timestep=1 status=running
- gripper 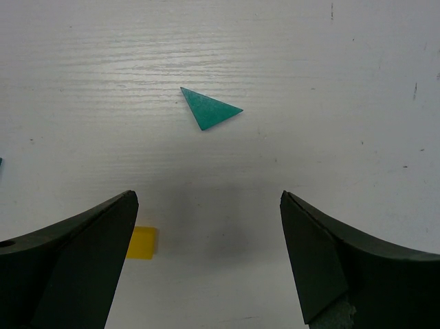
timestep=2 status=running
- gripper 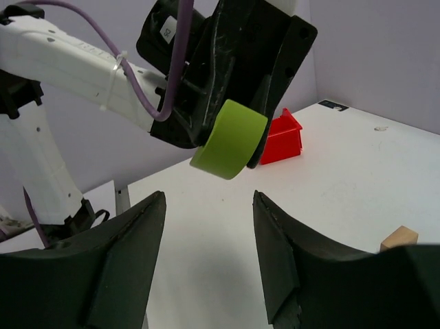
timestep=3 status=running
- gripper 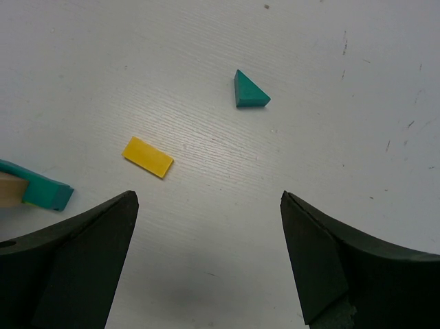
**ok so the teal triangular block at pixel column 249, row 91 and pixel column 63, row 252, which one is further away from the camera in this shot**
The teal triangular block at pixel column 249, row 91

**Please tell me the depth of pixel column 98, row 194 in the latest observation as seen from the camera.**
29 cm

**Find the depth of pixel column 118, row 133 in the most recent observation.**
30 cm

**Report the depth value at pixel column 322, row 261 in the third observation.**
9 cm

